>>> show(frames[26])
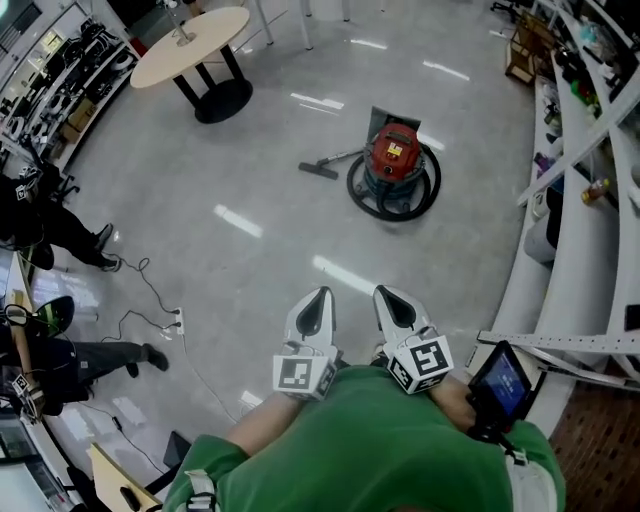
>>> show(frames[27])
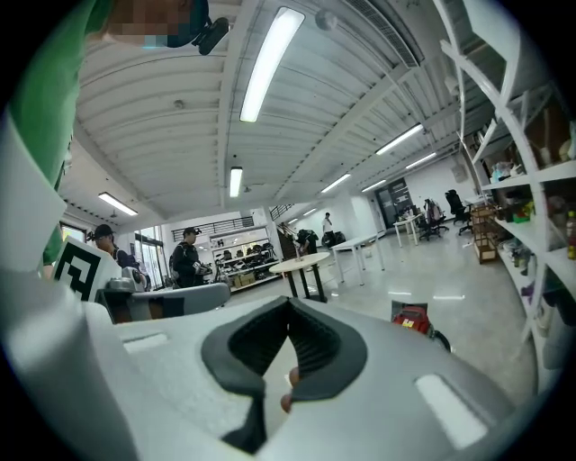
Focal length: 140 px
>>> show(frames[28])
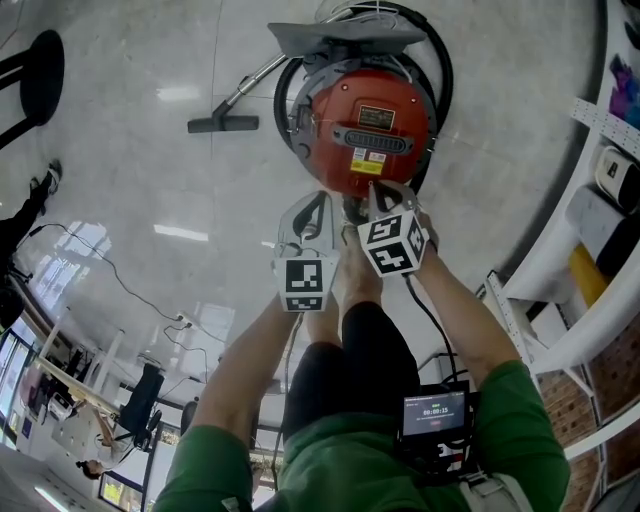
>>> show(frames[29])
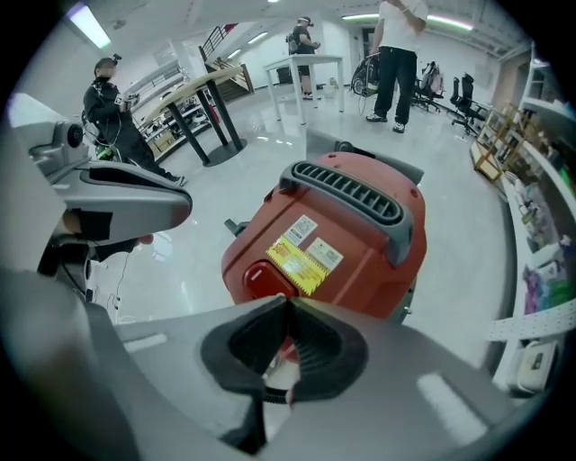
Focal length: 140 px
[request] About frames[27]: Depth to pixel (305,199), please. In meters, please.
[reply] 5.27
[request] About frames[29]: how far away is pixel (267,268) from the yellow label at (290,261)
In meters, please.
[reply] 0.02
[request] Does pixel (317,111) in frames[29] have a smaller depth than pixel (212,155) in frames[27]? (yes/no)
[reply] Yes
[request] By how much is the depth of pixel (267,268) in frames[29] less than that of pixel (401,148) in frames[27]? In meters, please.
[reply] 2.92
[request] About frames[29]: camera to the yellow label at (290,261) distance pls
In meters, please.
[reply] 0.12
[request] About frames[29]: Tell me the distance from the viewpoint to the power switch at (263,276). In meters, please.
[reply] 0.12
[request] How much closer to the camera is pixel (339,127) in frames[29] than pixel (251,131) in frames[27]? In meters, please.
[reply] 0.68
